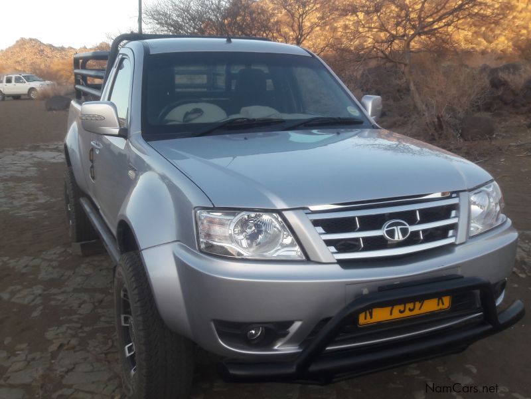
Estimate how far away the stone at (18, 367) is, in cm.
299.2
